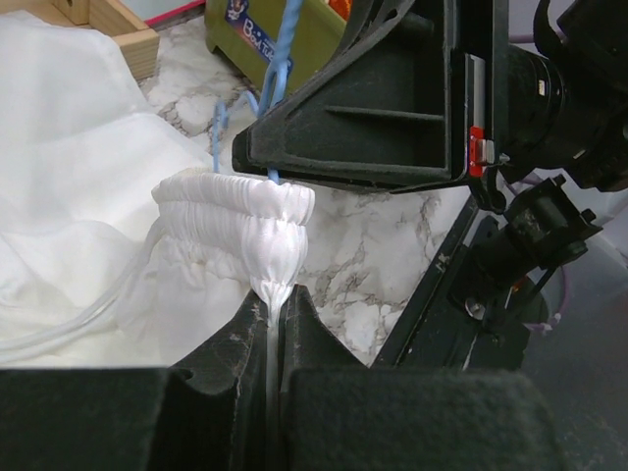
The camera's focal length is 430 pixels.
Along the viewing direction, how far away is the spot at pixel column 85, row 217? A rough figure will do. roughly 14 in
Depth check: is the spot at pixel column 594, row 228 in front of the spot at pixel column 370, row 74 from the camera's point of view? no
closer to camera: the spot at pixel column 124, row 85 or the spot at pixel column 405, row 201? the spot at pixel column 124, row 85
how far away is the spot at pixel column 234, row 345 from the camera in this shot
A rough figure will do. roughly 3 in
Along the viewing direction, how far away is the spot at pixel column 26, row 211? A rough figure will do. roughly 12 in
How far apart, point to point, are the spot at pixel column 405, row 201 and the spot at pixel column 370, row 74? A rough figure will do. roughly 17 in
